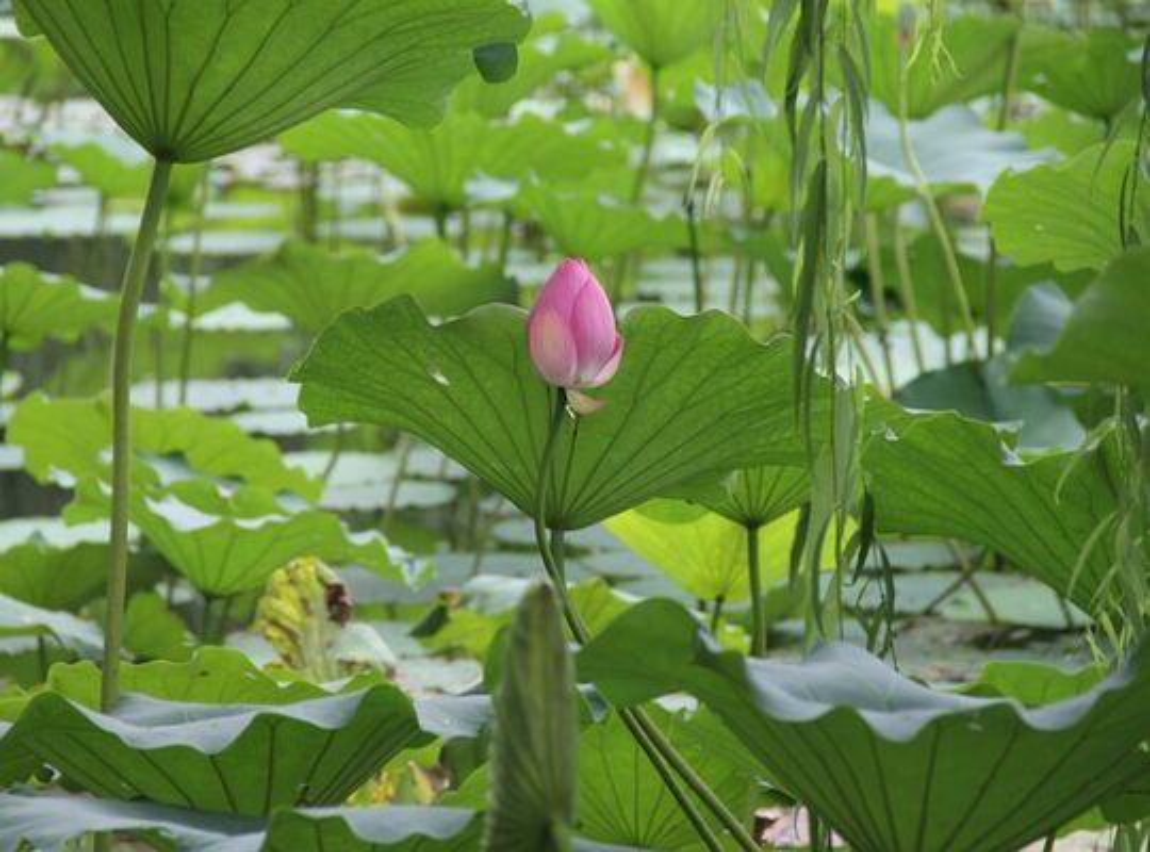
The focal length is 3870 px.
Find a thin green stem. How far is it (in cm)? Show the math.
Position in the image: (126, 433)
Edges: (105, 710), (156, 160)
Span in the image = √((156 - 105)² + (710 - 160)²) = 552 px
True span ≈ 40.3 cm
Depth = focal length × true span / span in the image = 3870 × 40.3 / 552 = 282.5 cm
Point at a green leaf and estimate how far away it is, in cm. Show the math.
Position in the image: (507, 401)
Edges: (294, 375), (818, 414)
Span in the image = √((818 - 294)² + (414 - 375)²) = 525 px
True span ≈ 36.7 cm
Depth = focal length × true span / span in the image = 3870 × 36.7 / 525 = 270.5 cm
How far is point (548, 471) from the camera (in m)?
2.644
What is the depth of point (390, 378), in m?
2.716
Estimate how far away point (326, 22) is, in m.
2.757
